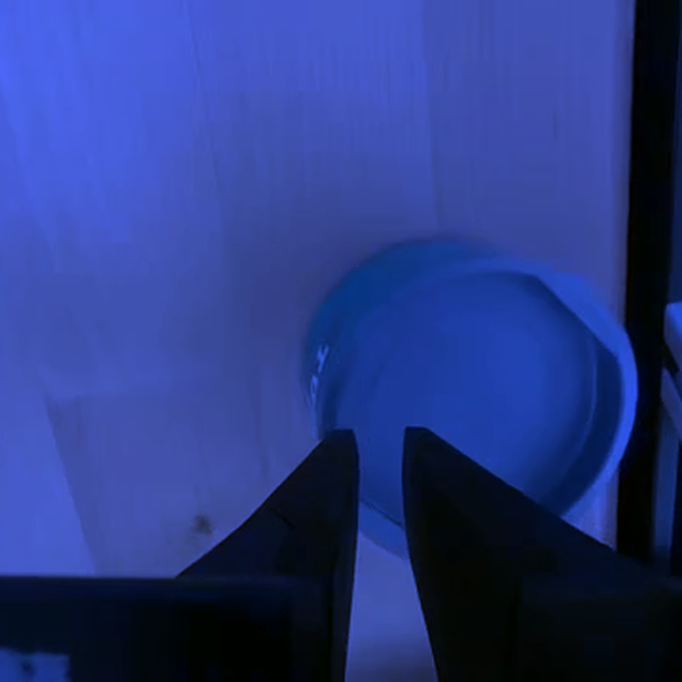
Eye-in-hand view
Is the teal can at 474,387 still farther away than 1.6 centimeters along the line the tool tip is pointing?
Yes.

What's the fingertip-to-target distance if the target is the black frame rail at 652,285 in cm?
9.3 centimeters.

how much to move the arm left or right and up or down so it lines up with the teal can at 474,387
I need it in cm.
Right: 2.4 centimeters; up: 0.1 centimeters.

